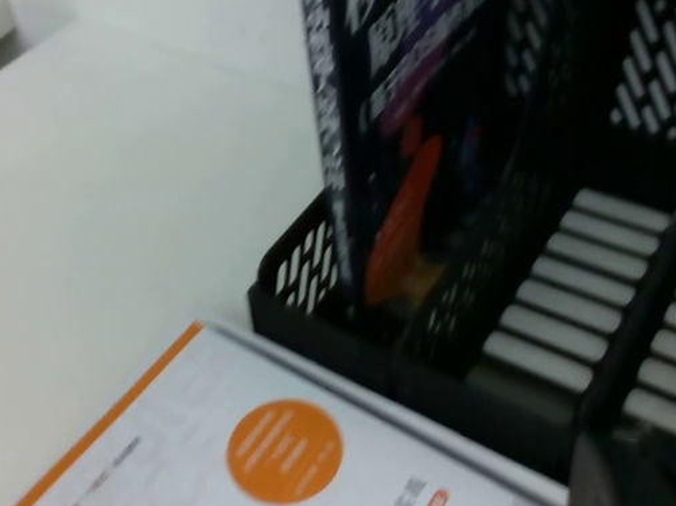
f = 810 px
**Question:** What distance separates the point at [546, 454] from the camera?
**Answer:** 34.3 centimetres

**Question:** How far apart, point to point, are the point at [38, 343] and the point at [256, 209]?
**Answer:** 16.4 centimetres

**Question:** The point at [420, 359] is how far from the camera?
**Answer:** 40.2 centimetres

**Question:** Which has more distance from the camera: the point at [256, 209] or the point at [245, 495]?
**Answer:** the point at [256, 209]

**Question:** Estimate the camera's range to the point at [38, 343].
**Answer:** 48.0 centimetres

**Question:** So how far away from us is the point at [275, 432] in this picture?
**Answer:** 35.4 centimetres

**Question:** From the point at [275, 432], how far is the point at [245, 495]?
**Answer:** 3.1 centimetres

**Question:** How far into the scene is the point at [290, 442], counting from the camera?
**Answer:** 35.0 centimetres

